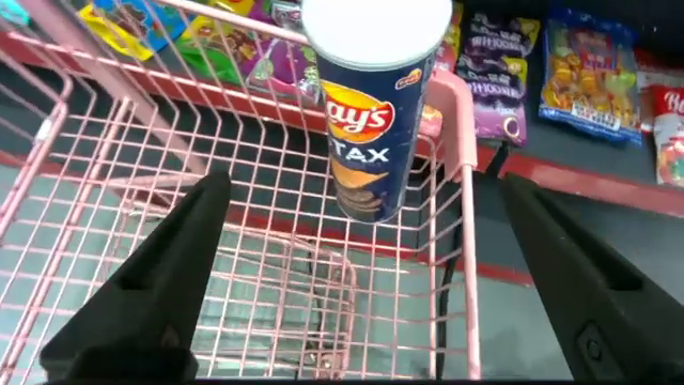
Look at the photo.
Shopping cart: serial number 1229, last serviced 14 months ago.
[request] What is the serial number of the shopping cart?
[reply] 1229
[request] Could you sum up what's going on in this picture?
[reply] A gripper's two black fingers reach over a pink wire shopping cart holding a tube of Lay's Stax chips, with colorful snack packets on a shelf behind it.
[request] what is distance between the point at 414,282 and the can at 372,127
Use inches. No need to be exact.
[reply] Roughly 32 inches in a straight line.
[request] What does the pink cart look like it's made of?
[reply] Coated metal wire
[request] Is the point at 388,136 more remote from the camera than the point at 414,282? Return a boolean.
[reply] False
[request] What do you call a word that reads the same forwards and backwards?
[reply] A palindrome
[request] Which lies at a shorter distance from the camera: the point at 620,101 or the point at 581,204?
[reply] Pretty sure it's the point at 620,101.
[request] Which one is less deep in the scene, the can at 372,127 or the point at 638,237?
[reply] It looks like the can at 372,127 is nearer.
